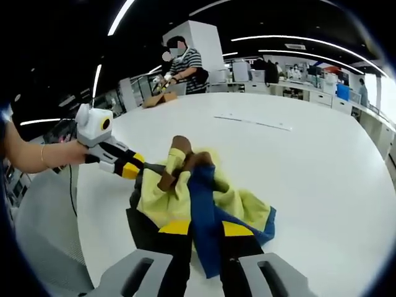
(1) Give me the range from the camera to the blue strip at (201,211). Answer in mm.
Solution: Approximately 128 millimeters.
(2) I'd like the distance from the camera to the point at (107,184). Answer in mm.
Solution: Approximately 269 millimeters.
(3) Can you estimate how far the point at (260,75) is from the blue strip at (201,211)? Answer in mm.
Solution: Approximately 2427 millimeters.
(4) Depth to the point at (205,81), please. Answer in mm.
Solution: Approximately 1419 millimeters.
(5) Measure how far the point at (224,110) and the point at (179,162) are from each other. Answer in mm.
Solution: Approximately 483 millimeters.
